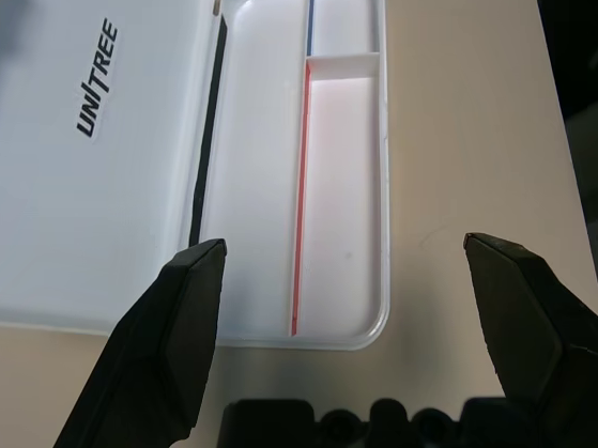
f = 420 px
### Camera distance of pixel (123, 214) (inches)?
About 6.6 inches

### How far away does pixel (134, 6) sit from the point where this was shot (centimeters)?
About 19.0 centimeters

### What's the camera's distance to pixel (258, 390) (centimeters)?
About 16.7 centimeters

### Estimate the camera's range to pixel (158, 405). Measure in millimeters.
About 81 millimeters

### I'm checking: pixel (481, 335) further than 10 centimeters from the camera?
Yes

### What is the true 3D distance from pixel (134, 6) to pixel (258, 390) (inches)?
About 6.8 inches

